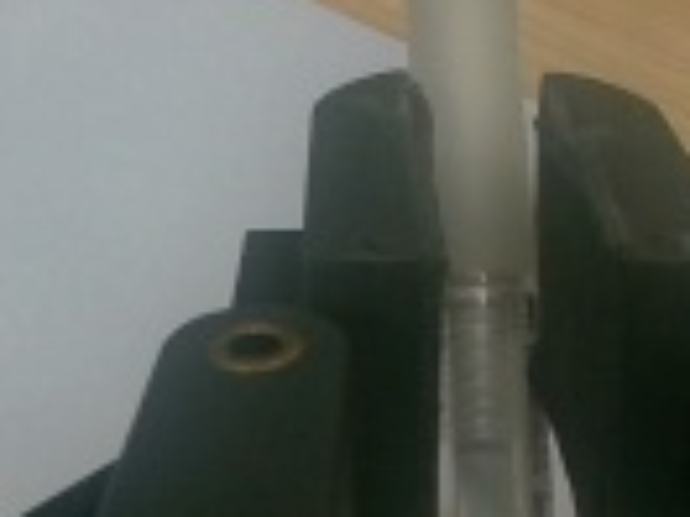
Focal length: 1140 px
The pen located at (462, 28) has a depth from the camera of 4 in.
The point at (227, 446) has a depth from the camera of 3 in.
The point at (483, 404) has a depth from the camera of 4 in.
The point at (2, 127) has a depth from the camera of 10 in.
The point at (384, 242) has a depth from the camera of 3 in.
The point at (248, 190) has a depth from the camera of 10 in.
